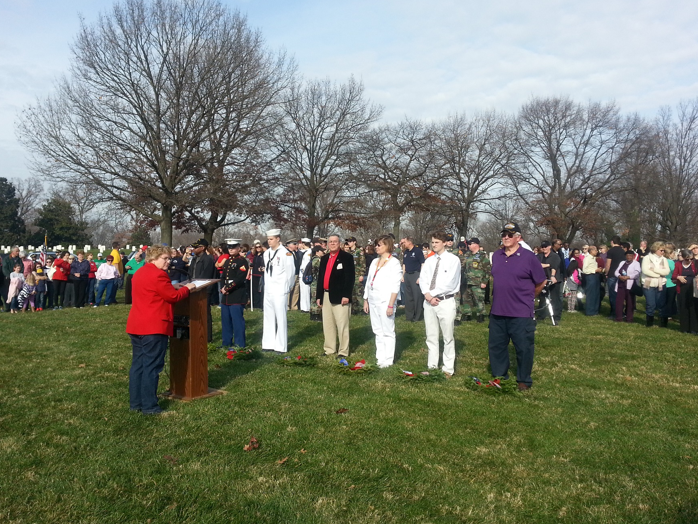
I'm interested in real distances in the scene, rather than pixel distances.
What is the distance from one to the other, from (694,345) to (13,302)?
18644 mm

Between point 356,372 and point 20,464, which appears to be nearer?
point 20,464

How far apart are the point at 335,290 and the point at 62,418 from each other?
15.4ft

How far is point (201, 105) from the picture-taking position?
85.7ft

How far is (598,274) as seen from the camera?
645 inches

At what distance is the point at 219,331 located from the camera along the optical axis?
507 inches

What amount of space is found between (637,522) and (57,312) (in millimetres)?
16688

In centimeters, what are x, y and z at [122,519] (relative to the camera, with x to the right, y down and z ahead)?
(-161, 183, 401)

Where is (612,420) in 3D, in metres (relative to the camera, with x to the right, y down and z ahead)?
(3.00, 1.80, 6.46)

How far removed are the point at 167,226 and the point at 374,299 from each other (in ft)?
68.0

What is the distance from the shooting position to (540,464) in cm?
514

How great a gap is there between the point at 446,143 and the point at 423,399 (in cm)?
3801

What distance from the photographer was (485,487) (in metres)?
4.64

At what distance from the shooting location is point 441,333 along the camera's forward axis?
12.5 meters

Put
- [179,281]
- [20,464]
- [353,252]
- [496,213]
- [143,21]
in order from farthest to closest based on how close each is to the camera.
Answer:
[496,213]
[143,21]
[353,252]
[179,281]
[20,464]

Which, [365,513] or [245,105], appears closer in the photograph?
[365,513]

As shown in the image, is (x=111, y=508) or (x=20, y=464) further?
(x=20, y=464)

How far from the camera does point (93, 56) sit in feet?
82.0

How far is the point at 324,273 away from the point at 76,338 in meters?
5.78

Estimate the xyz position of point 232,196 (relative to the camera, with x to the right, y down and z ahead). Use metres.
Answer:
(-5.62, -3.16, 27.29)

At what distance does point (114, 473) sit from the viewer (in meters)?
4.78

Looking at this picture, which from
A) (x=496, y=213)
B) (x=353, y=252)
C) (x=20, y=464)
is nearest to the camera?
(x=20, y=464)

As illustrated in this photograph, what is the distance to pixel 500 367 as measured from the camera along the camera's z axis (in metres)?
7.99
